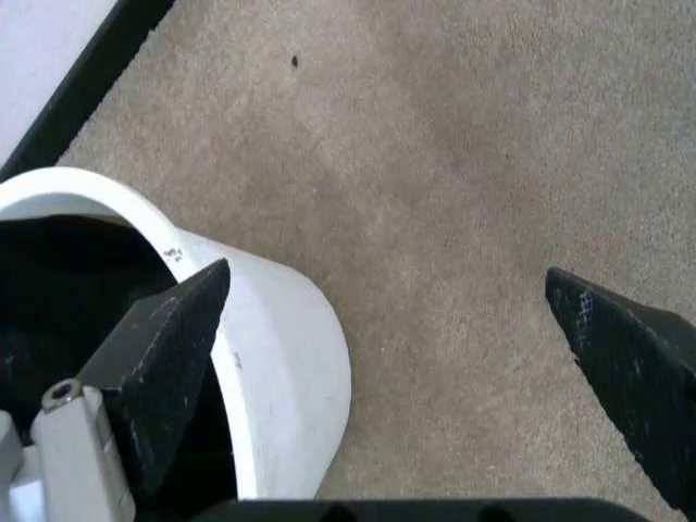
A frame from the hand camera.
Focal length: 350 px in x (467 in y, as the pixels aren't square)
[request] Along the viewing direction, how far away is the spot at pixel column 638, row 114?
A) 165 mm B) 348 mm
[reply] B
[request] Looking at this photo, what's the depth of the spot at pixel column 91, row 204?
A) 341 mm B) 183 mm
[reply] B
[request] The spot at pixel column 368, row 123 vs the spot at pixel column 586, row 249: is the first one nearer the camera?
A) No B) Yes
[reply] A
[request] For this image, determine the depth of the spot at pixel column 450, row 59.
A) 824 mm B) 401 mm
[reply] B
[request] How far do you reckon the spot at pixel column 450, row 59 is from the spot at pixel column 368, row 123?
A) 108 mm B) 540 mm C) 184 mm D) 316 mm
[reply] A
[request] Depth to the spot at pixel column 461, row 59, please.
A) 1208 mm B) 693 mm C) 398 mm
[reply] C
